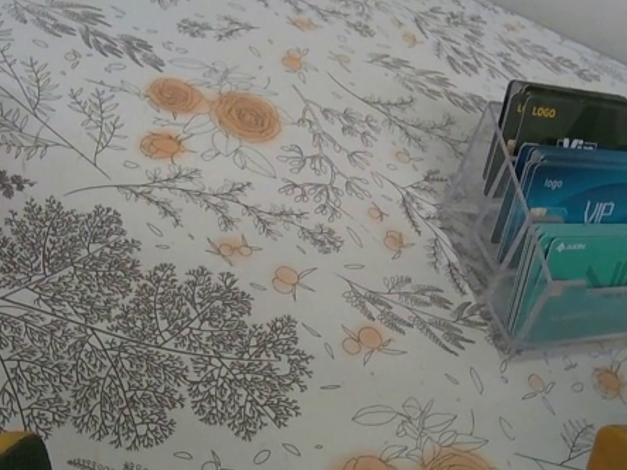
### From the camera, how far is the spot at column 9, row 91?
26.9 centimetres

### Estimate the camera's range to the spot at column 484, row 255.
29.3 centimetres

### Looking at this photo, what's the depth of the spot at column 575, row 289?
26.9 centimetres

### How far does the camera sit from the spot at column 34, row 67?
28.3 centimetres

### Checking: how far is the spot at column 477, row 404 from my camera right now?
25.7 centimetres

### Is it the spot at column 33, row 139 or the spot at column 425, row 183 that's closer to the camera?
the spot at column 33, row 139

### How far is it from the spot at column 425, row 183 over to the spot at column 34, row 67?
22.3 centimetres

